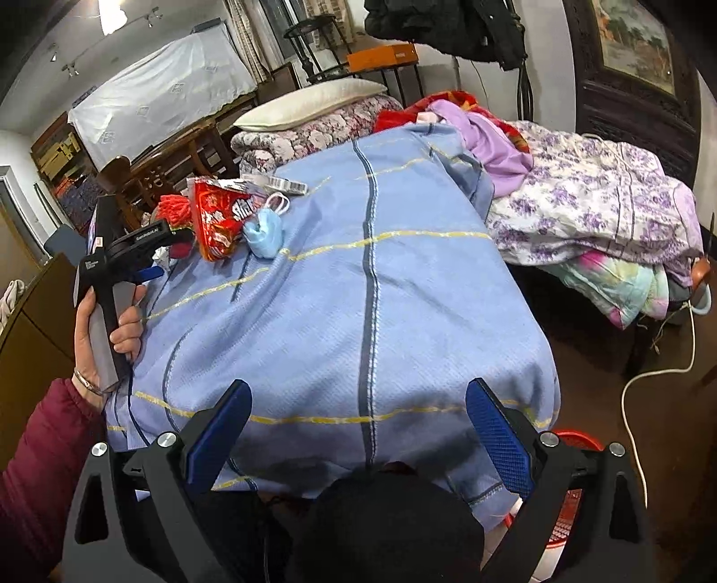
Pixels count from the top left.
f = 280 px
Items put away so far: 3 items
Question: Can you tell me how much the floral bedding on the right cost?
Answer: No, I can't tell its price from the image.

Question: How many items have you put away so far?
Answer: 3 items.

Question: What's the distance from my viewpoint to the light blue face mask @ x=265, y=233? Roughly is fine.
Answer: 0.25 m

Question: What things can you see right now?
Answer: I can see a blue cloth-covered surface, a red snack bag, a light blue face mask, a pillow, floral bedding, a dark jacket, a framed picture, a white cable and a hand holding a device.

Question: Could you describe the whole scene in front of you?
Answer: I'm looking at a cluttered indoor room with a large blue cloth with yellow and dark stripes spread out in front of me. A few small items lie on its left side, near a hand in a dark red sleeve holding a device. Bedding and clothes are piled behind it and to the right, with wooden furniture further back.

